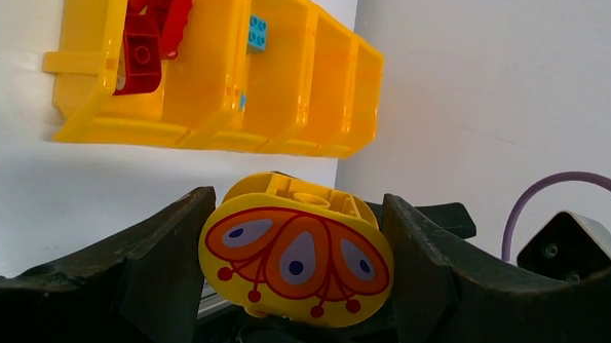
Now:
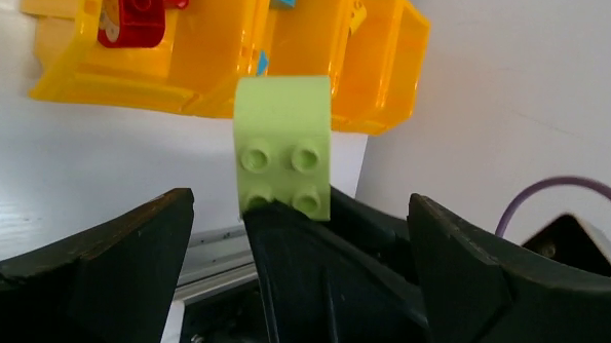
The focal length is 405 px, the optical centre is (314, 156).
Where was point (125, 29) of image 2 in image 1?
[130, 79]
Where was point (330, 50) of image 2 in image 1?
[298, 85]
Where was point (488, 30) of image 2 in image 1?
[434, 58]
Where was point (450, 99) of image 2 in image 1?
[408, 120]
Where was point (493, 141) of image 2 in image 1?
[449, 154]
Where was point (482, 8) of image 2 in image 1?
[427, 40]
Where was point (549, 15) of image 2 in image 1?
[484, 43]
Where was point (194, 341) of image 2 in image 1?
out of view
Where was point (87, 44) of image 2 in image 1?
[107, 94]
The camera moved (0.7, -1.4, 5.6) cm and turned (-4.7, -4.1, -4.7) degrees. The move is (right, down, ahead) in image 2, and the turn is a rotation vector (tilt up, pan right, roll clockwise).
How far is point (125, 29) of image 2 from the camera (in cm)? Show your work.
In image 1: (130, 79)
Lens distortion: small
Corrected for the turn = (130, 79) rotated by (4.7, 4.1, 4.7) degrees = (169, 33)
Parallax in x = 169 - 125 = 44 px
Pixels from centre = 169 - 314 = -145 px
Depth = (focal length * move right - pixels from centre * move ahead) / parallax = (405 * 0.7 - (-145) * 5.6) / 44 = (283.5 - (-812)) / 44 = 1095.5 / 44 = 24.9 cm
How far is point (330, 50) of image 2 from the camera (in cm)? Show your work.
In image 1: (298, 85)
Lens distortion: small
Corrected for the turn = (298, 85) rotated by (4.7, 4.1, 4.7) degrees = (334, 50)
Parallax in x = 334 - 330 = 4 px, too small to triangulate
Depth: about 38.7 cm
